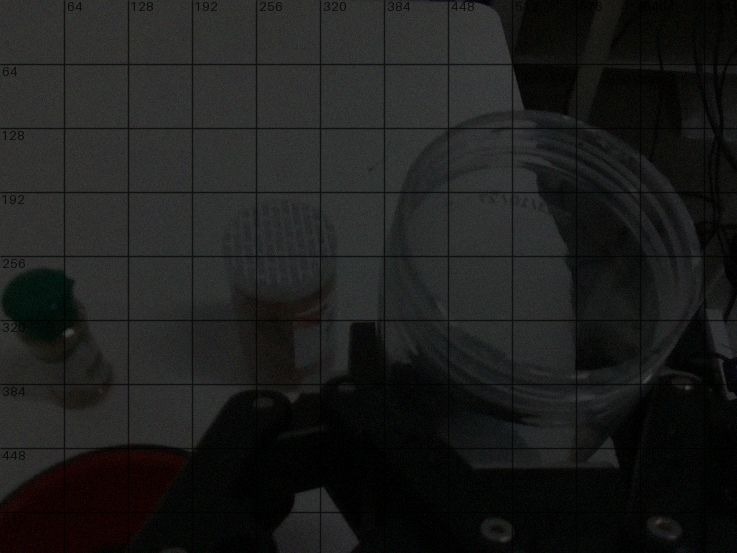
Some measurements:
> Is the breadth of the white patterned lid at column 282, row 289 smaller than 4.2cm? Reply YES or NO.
NO
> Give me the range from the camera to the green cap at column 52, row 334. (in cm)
38.9cm
